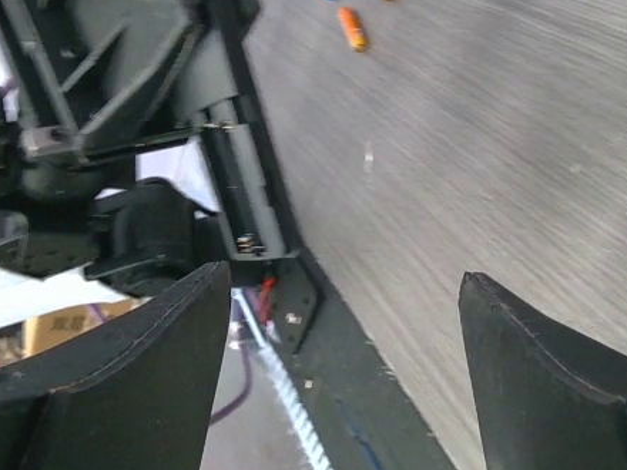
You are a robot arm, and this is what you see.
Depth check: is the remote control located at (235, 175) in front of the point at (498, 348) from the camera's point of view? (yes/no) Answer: no
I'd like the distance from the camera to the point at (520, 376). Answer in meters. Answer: 0.09 m
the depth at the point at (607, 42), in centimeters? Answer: 23 cm
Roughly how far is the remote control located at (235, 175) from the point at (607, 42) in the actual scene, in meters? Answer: 0.18 m
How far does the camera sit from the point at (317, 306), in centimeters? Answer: 43 cm
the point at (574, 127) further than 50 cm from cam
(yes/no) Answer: no
